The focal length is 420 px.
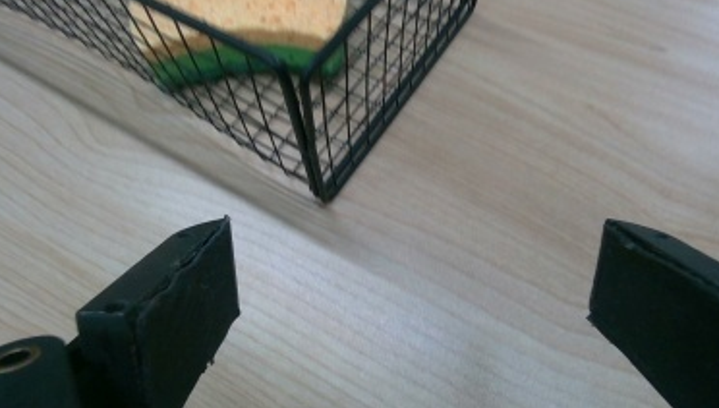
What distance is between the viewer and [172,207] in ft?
0.597

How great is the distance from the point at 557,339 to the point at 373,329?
68 mm

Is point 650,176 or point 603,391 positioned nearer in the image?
point 603,391

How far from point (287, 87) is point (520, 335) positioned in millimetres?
119

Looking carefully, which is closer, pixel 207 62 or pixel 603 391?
pixel 603 391

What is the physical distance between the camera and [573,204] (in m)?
0.175

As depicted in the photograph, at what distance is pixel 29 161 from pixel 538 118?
0.769 feet

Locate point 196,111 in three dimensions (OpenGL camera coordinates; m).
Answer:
(-0.077, 0.044, -0.204)

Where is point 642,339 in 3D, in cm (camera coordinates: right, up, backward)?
(5.4, -2.6, -7.7)

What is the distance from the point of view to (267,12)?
19.1 cm

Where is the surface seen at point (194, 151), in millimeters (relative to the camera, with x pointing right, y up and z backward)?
(-75, 24, -194)

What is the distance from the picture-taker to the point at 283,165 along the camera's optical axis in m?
0.188

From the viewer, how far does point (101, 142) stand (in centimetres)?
19.9

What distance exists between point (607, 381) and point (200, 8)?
22.5cm

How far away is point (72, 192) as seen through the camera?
18.7 cm

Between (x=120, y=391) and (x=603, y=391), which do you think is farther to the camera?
(x=603, y=391)

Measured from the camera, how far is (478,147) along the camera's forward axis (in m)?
0.190

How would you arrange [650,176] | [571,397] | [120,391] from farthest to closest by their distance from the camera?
[650,176] → [571,397] → [120,391]

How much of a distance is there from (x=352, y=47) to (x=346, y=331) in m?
0.143

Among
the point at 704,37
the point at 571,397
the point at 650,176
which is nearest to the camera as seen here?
the point at 571,397

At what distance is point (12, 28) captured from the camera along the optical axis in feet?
0.767

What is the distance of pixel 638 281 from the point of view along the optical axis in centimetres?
7.7

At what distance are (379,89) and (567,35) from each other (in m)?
0.108
